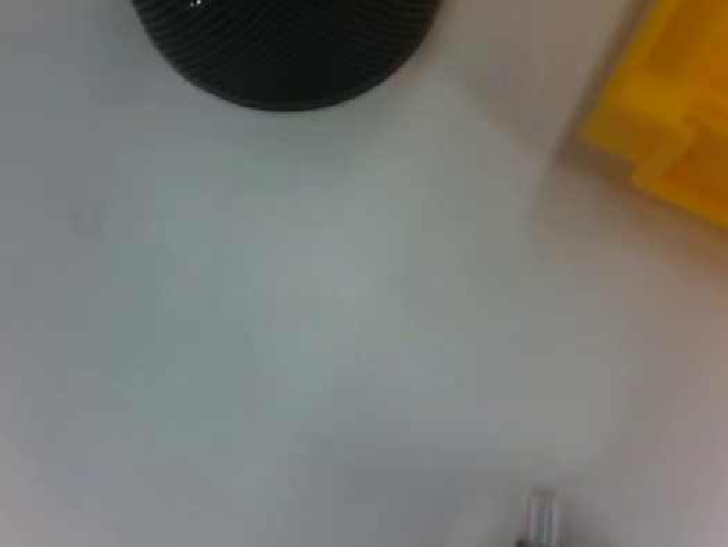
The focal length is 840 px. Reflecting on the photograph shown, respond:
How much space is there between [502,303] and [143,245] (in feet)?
0.283

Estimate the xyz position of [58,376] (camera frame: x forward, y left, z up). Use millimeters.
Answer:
(194, 71, -24)

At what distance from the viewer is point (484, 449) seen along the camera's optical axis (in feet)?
0.634

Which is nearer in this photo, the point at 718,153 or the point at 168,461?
the point at 718,153

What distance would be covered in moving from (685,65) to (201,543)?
0.139 metres

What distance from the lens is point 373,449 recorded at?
19.3cm

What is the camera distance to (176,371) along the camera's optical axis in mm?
195

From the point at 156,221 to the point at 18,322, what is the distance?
3.9cm

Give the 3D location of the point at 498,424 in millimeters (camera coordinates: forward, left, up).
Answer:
(194, -31, -35)

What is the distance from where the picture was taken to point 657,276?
0.200 m

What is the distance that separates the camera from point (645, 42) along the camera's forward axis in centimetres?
13.6

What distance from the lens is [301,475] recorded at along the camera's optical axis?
19.2 cm

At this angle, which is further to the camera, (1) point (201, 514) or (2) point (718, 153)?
(1) point (201, 514)

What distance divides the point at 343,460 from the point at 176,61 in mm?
101

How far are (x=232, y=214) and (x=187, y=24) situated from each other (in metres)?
0.048

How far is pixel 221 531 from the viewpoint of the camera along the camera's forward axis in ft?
0.621

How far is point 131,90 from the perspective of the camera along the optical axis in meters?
0.205

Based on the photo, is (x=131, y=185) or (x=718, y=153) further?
(x=131, y=185)

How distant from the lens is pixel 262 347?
19.6 cm

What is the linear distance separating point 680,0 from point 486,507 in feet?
0.371

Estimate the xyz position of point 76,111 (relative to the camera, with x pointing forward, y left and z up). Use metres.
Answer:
(0.204, 0.070, 0.039)
